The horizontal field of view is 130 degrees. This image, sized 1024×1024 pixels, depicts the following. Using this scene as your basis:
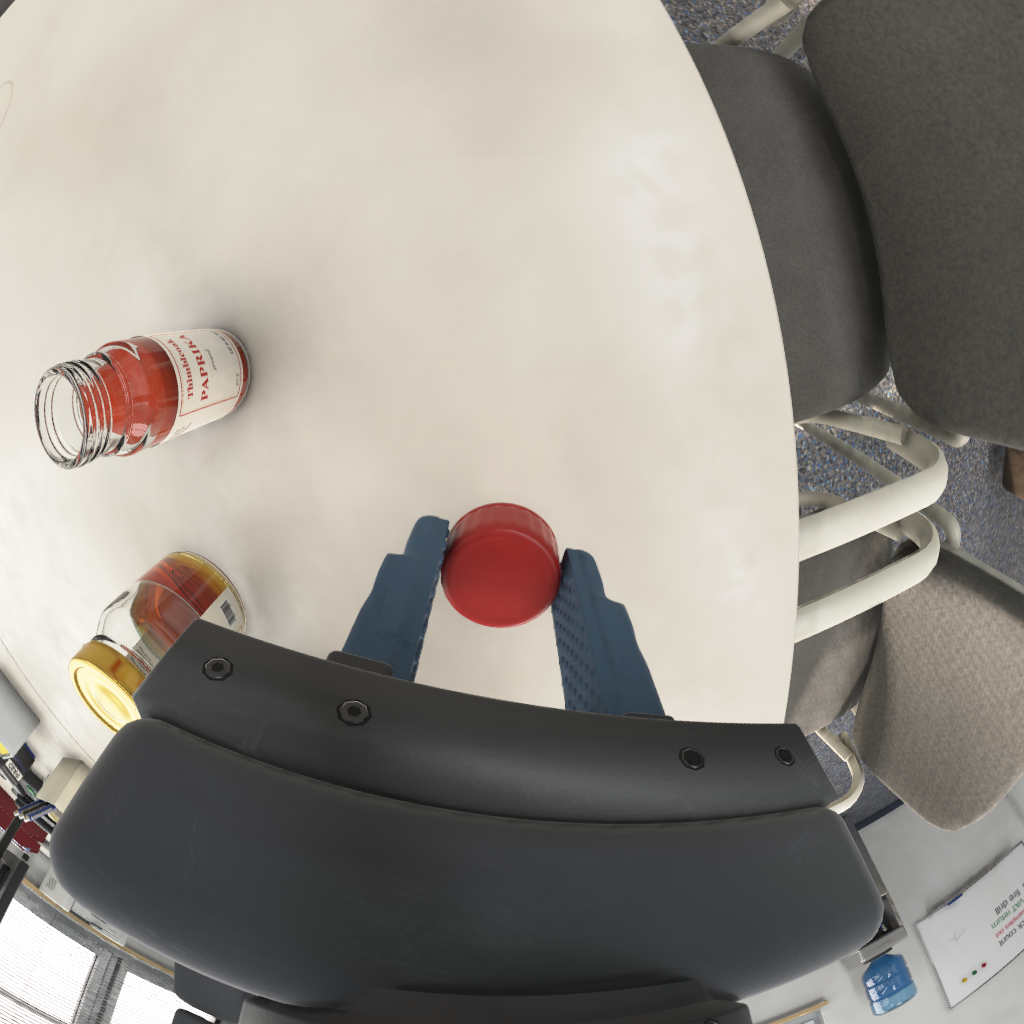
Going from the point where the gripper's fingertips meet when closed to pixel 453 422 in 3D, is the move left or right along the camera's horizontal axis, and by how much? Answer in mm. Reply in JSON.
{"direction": "left", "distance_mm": 22}

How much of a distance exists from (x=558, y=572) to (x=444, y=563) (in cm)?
3.5

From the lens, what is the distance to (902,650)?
18.38 inches

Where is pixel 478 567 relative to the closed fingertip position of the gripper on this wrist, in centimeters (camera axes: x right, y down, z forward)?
(-0.7, 0.1, -1.5)

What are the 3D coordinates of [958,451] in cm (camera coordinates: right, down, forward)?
(142.6, -19.3, 93.1)

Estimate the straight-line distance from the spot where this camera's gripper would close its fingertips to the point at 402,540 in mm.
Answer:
81

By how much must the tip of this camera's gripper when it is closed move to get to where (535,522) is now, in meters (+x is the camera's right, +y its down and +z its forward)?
(0.011, -0.013, -0.009)

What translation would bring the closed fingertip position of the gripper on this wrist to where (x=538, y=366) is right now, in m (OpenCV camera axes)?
(0.015, -0.077, 0.033)

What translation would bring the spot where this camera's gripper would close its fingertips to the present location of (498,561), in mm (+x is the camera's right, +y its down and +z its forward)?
(-1, -1, -15)

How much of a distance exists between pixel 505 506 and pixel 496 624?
0.128ft

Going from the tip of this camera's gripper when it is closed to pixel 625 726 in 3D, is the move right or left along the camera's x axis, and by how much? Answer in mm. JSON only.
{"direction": "right", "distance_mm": 21}

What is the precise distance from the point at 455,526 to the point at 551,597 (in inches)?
1.53

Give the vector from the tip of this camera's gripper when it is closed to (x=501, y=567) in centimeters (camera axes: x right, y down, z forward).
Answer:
(0.0, 0.1, -1.5)

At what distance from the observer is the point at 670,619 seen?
0.24 meters

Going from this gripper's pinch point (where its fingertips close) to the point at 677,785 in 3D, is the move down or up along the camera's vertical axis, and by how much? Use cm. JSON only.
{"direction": "down", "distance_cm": 2.3}

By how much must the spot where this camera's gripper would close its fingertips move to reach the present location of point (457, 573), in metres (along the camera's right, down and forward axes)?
(-0.013, 0.003, -0.014)

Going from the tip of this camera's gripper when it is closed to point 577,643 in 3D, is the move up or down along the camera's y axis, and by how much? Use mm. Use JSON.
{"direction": "down", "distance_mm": 18}

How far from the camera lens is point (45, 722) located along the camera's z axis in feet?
1.04

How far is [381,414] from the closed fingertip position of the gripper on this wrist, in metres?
0.09

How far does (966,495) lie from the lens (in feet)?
3.25
